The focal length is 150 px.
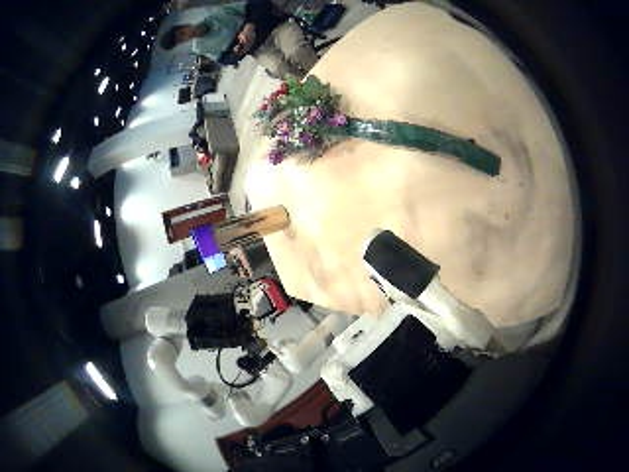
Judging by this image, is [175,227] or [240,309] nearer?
[240,309]

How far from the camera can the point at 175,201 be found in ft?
9.335

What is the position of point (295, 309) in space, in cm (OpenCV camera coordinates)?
(-24.7, 136.5, 243.0)

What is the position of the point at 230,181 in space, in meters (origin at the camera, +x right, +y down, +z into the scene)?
(-1.911, -1.218, 3.238)

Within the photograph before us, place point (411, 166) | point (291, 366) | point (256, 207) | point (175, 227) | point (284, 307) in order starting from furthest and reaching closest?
point (175, 227) → point (284, 307) → point (256, 207) → point (291, 366) → point (411, 166)

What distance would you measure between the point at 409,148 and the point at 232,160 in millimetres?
3161

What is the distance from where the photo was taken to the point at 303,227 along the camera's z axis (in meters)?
0.538

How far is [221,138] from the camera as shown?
2.099 m

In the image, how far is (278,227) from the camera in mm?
567

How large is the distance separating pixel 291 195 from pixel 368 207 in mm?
295

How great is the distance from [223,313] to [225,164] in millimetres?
3086

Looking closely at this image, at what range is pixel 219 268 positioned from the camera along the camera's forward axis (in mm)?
2071

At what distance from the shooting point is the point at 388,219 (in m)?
0.301

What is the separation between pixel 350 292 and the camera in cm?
46.0

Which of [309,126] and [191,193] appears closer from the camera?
[309,126]

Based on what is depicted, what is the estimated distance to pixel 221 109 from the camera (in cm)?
211.3

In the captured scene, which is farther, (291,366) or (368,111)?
(291,366)

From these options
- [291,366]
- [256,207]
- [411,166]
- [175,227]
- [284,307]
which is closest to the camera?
[411,166]

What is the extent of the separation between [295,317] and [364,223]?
2465mm

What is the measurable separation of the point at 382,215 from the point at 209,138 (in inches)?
116.26

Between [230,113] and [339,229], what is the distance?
3.484 m

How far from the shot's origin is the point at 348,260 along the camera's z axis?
42.5 cm

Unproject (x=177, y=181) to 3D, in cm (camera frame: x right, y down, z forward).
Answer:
(-341.9, -130.3, 290.7)
